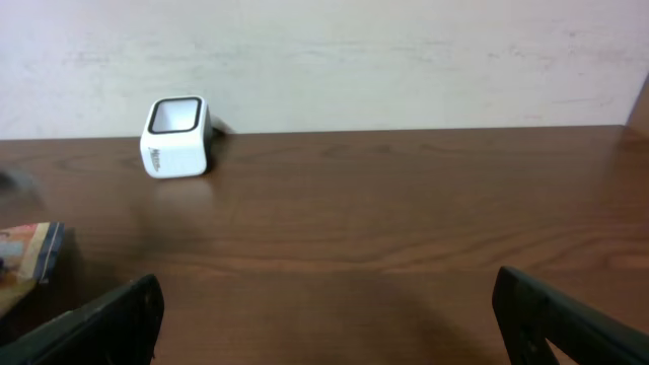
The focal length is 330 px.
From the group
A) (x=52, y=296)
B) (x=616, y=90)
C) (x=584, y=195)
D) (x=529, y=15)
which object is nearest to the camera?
(x=52, y=296)

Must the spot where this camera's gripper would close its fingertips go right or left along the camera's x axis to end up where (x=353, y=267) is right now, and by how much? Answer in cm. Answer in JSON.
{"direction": "right", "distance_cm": 3.0}

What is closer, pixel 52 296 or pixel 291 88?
pixel 52 296

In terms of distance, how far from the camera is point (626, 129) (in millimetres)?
556

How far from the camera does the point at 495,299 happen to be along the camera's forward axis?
3.76 inches

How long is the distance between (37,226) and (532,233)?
51.0 cm

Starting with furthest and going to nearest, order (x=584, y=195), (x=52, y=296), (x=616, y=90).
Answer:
(x=616, y=90) > (x=584, y=195) > (x=52, y=296)

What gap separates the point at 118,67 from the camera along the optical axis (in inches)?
21.15

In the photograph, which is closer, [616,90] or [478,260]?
[478,260]

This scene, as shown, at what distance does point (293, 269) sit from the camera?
0.316 m

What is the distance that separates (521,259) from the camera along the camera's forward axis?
1.031 ft

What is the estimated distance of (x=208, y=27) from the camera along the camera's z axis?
50.6cm

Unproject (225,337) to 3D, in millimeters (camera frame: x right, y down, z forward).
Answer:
(-75, 123, 257)

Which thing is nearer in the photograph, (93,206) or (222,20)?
(93,206)

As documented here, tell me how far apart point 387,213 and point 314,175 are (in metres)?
0.126

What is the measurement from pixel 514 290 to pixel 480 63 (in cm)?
53.2

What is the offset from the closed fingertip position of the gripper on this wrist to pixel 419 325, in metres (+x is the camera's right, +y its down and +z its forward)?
(0.077, 0.080, 0.164)

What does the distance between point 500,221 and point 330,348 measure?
0.239m

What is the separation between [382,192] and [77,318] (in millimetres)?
376

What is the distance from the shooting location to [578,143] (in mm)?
519

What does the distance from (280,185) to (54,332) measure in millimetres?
381

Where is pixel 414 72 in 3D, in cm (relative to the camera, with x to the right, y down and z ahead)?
(15.1, -17.7, 53.4)

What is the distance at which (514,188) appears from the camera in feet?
1.368

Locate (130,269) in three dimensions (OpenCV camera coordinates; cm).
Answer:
(-18.9, 8.7, 32.3)

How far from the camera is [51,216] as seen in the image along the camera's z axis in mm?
402

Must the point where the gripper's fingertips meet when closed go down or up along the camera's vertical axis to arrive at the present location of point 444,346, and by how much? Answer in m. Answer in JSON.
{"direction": "down", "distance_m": 0.088}

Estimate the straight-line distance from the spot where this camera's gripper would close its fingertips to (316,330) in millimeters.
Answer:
185
